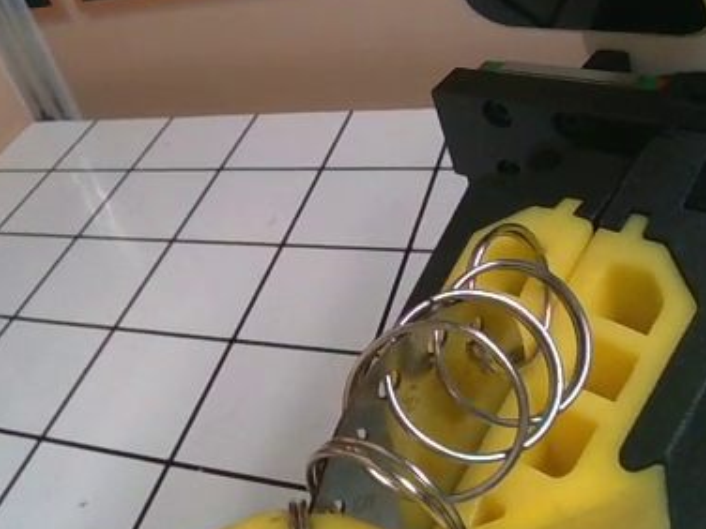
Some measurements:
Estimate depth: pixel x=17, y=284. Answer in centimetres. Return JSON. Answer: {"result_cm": 60.4}
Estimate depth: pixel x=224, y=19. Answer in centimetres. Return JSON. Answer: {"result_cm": 75.7}
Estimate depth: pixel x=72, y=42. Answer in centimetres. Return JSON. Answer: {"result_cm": 83.1}
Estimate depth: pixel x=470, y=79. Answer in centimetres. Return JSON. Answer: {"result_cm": 15.9}
